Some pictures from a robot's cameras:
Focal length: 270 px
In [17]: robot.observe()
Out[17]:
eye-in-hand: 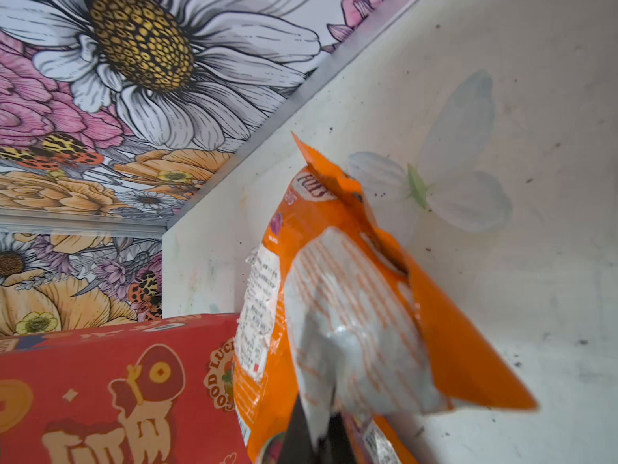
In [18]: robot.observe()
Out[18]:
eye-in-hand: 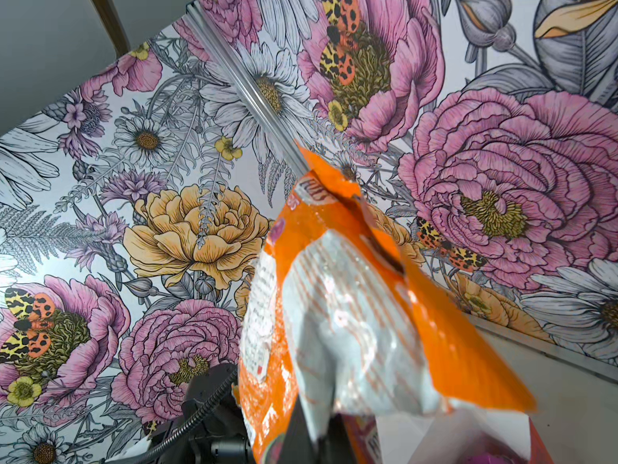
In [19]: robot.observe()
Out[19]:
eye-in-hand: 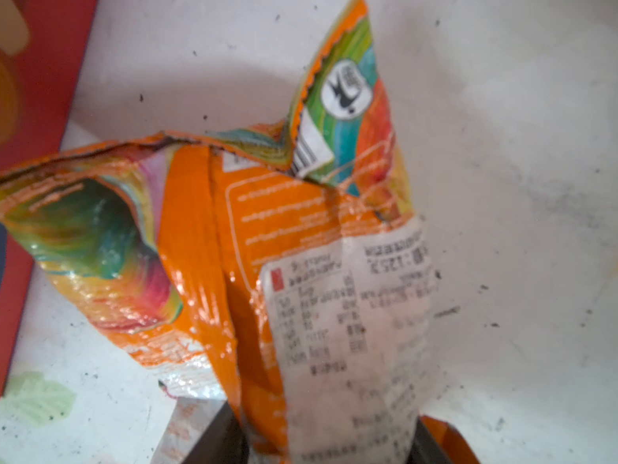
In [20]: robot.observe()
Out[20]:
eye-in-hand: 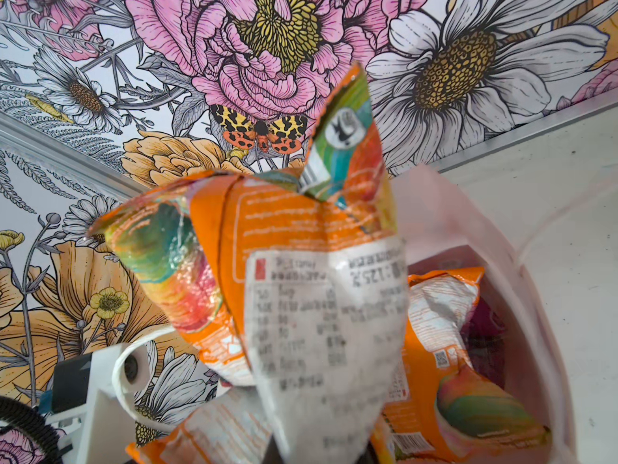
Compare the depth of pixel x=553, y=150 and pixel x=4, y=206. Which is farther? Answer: Pixel x=4, y=206.
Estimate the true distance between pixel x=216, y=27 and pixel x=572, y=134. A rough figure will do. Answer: 473 millimetres.
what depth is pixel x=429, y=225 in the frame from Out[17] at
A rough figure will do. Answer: 163 millimetres.
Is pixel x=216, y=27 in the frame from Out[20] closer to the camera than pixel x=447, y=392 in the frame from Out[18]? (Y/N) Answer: N.
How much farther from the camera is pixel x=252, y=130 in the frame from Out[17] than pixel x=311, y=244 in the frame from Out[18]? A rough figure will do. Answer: 303 millimetres.
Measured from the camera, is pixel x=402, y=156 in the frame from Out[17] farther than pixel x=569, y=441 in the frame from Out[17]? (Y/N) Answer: Y.
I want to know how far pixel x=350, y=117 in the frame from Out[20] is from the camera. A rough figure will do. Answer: 73 millimetres.
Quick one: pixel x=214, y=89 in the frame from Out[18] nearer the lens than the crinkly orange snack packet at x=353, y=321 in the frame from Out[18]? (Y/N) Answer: N.
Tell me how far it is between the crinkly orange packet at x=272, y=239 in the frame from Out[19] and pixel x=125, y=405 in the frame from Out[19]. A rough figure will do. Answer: 130 millimetres.
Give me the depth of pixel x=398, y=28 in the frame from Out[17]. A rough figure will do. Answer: 191 millimetres.
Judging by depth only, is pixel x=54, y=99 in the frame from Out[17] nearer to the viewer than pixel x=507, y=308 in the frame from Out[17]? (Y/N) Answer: N.
